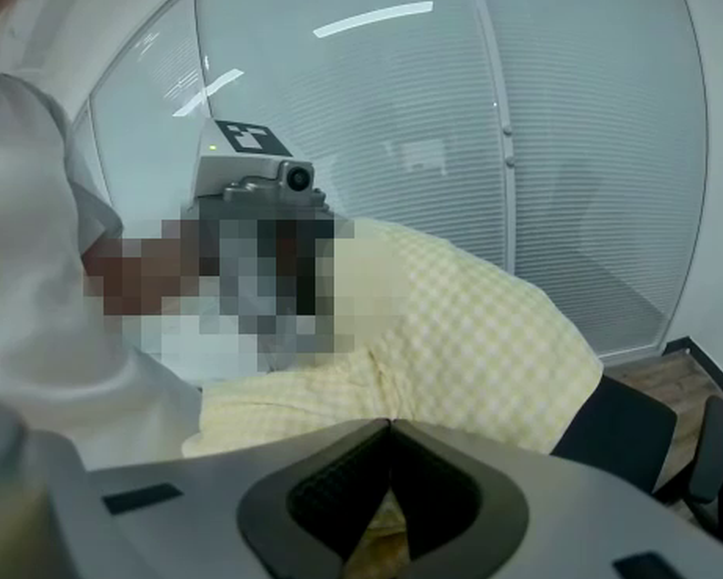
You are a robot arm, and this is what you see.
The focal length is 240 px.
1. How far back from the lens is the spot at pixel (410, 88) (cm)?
67.1 centimeters.
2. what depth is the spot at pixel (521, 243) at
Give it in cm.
Somewhere near 78.8 centimeters.
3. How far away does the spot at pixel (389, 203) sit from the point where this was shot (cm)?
Roughly 86.9 centimeters.
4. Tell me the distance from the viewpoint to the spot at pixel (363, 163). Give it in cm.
About 83.1 centimeters.
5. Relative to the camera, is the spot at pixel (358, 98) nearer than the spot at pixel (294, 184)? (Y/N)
N
